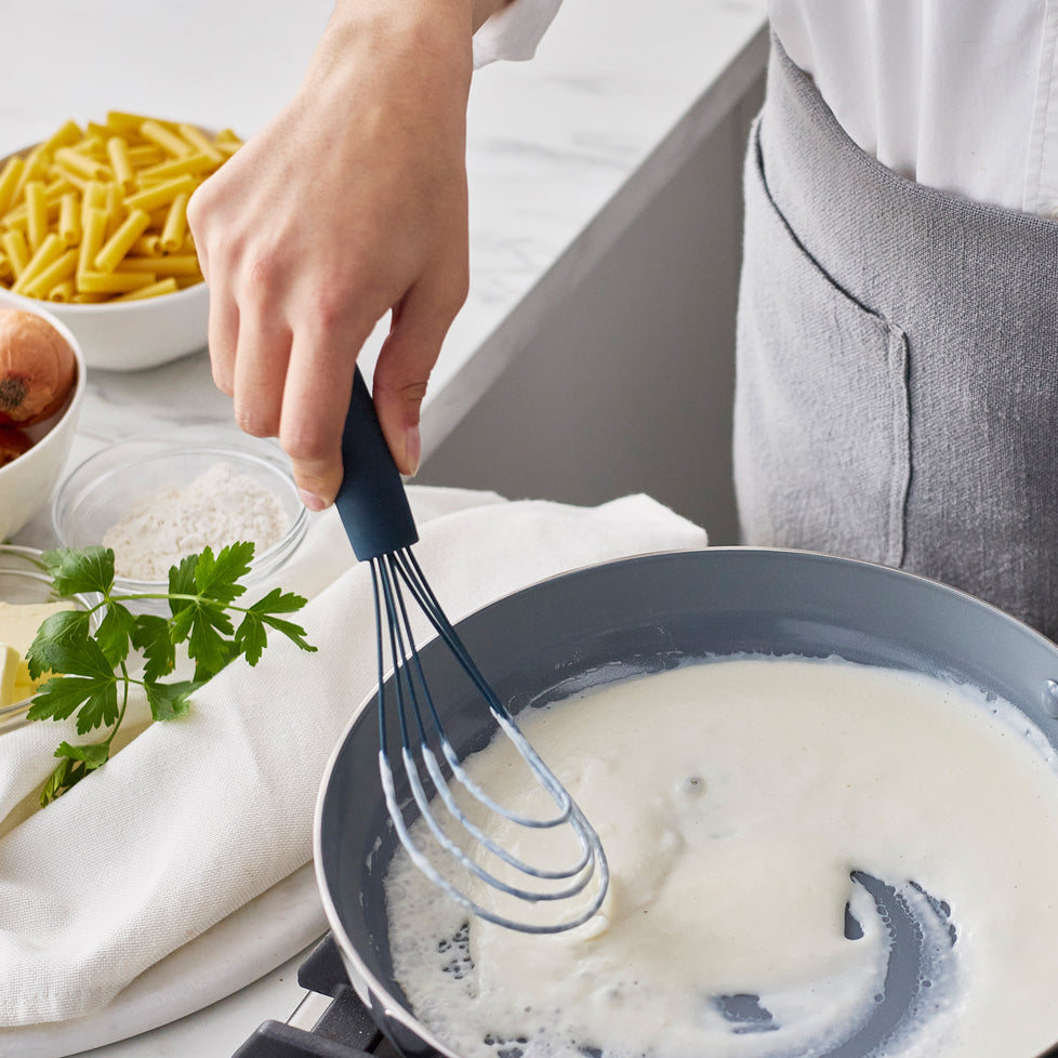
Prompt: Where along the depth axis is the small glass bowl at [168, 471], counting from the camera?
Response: It's about 101.7cm away.

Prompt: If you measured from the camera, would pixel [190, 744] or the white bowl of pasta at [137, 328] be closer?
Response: Going with pixel [190, 744].

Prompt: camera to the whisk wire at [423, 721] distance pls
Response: 78.9cm.

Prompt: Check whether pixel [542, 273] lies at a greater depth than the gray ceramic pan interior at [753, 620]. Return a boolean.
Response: true

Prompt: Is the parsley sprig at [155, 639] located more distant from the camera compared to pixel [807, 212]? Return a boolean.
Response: false

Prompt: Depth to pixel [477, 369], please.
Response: Approximately 107.1cm.

